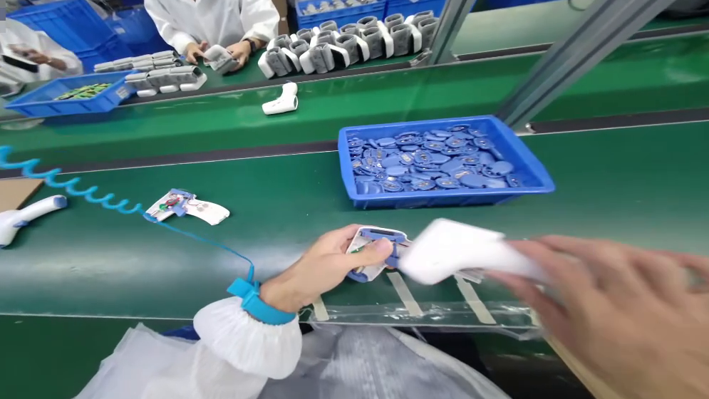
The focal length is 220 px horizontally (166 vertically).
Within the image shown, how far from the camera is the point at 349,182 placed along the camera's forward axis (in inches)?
12.91

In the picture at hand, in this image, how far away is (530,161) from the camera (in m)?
0.364

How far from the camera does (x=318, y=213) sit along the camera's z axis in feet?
1.224

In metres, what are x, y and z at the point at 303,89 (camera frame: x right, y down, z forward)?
(-0.153, -0.470, 0.648)

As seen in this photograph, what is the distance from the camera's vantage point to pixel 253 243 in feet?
1.141

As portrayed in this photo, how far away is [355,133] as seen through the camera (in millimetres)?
400

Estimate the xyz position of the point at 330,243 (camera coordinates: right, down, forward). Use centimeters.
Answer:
(-2.8, 6.4, 25.9)

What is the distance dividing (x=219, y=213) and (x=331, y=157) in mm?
247

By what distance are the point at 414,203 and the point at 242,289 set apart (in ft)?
0.913

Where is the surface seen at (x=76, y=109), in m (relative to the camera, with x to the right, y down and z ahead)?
(-0.803, -0.345, 0.429)

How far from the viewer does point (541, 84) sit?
1.166 ft

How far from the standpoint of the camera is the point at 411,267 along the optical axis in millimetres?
252

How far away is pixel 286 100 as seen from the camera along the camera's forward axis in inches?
19.20

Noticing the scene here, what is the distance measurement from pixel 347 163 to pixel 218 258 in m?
0.288

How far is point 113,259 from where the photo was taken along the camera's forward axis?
317mm

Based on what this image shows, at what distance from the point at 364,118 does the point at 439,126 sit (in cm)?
45.8

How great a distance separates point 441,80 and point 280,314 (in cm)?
77.7
